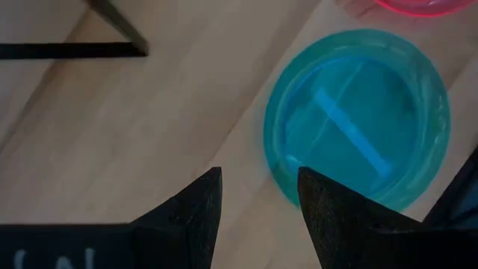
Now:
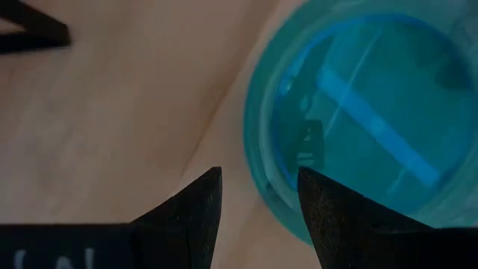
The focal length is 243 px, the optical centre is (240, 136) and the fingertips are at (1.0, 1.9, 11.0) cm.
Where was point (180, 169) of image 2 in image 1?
[211, 152]
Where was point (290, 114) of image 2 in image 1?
[296, 119]
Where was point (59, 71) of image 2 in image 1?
[136, 73]
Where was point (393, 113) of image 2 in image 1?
[363, 123]
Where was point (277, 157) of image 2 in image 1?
[284, 148]
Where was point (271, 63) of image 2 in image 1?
[286, 82]
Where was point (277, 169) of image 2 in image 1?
[283, 156]
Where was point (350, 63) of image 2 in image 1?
[338, 87]
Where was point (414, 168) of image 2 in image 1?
[374, 162]
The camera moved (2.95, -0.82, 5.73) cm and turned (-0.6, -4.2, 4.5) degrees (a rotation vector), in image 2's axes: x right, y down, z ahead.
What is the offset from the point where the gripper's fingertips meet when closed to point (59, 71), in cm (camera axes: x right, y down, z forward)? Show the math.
Same point in image 1: (136, 73)
Lens distortion: small
Without the rotation = (136, 73) rotated by (0.6, 4.2, -4.5) degrees = (152, 80)
Shift in x = 152 − 59 = 93 px
Pixels from centre = 152 − 240 = -88 px
Depth = (focal length × move right − pixels from centre × move ahead) / shift = (243 × 2.95 − (-88) × 5.73) / 93 = (716.85 − (-504.24)) / 93 = 1221.09 / 93 = 13.1 cm
Right of the camera ≈ -9.9 cm
Down from the camera ≈ -3.6 cm
Offset = (right, down, depth) − fingertips = (-9.9, -3.6, 13.1) − (1.0, 1.9, 11.0) = (-10.9, -5.5, 2.1) cm
Between the fingers? no
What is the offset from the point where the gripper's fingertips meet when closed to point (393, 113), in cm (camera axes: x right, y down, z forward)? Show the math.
Same point in image 1: (363, 123)
Lens distortion: small
Without the rotation = (363, 123) rotated by (0.6, 4.2, -4.5) degrees = (385, 109)
Shift in x = 385 − 393 = -8 px, too small to triangulate
Depth by eye ≈ 14.2 cm
Right of the camera = (x − centre x) × depth / focal length = (393 − 240) × 14.2 / 243 = 8.9 cm
Down from the camera = (y − centre y) × depth / focal length = (113 − 136) × 14.2 / 243 = -1.3 cm
Offset = (right, down, depth) − fingertips = (8.9, -1.3, 14.2) − (1.0, 1.9, 11.0) = (7.9, -3.2, 3.2) cm
Between the fingers? no
